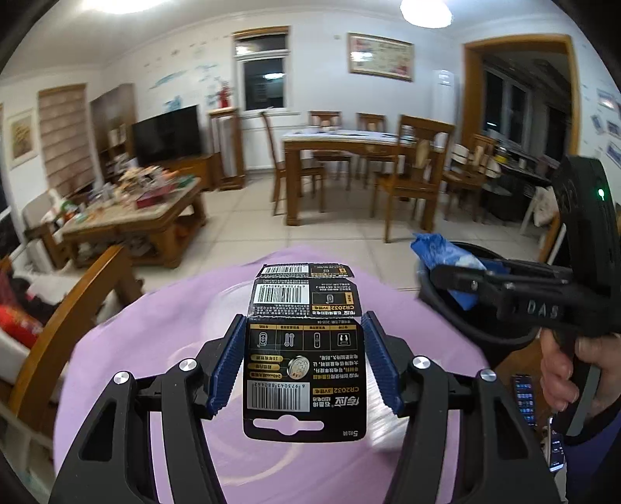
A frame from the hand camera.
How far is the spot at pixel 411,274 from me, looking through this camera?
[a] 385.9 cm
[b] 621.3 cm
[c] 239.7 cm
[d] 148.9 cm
d
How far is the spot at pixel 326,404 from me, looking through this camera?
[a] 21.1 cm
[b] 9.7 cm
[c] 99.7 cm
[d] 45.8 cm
b
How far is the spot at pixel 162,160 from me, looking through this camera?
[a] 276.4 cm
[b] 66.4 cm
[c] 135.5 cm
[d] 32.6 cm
a
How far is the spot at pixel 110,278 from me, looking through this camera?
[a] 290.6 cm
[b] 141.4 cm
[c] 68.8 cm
c
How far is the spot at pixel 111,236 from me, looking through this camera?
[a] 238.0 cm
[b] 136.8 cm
b
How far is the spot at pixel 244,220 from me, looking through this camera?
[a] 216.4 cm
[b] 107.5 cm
a
